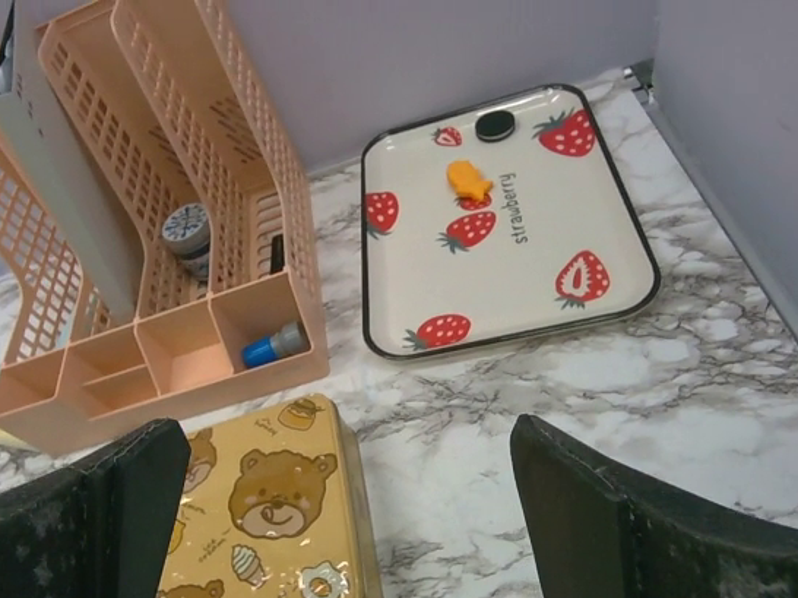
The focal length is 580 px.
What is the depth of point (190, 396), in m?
0.556
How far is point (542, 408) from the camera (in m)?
0.468
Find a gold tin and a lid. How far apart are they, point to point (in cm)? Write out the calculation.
Gold tin: pixel (271, 578), depth ≈ 39.8 cm
Lid: pixel (547, 255), depth ≈ 55.0 cm
Gap across the image ≈ 34.8 cm
Depth gap = 55.0 − 39.8 = 15.2 cm
Distance = √(gap across the image² + depth gap²) = √(34.8² + 15.2²) = 38.0 cm
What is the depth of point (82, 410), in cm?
56.2
